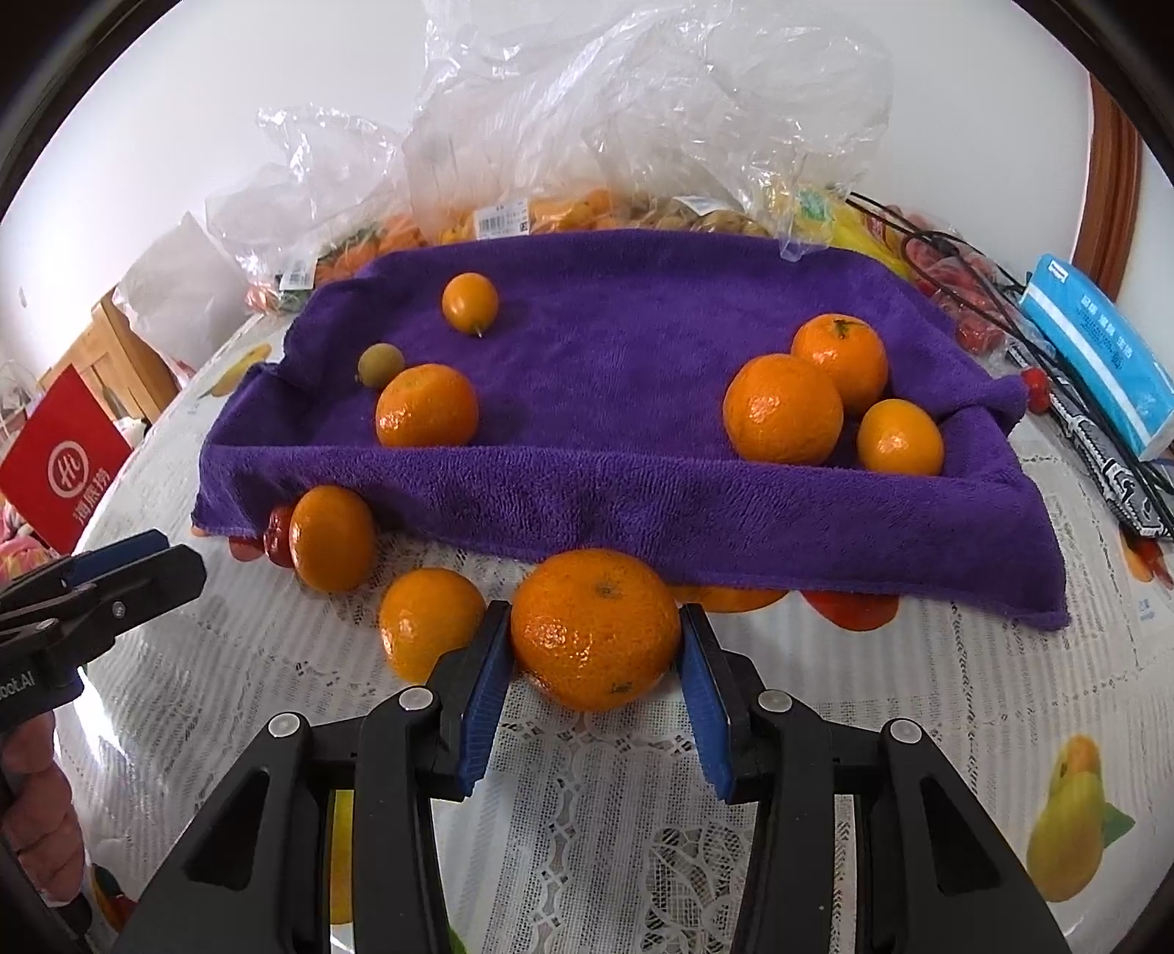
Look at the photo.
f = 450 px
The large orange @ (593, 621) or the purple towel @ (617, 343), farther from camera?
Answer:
The purple towel is further.
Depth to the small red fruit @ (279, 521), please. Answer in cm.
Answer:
Depth: 14.1 cm.
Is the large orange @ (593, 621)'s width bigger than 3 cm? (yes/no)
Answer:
Yes
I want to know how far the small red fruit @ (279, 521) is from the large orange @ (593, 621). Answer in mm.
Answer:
They're about 127 mm apart.
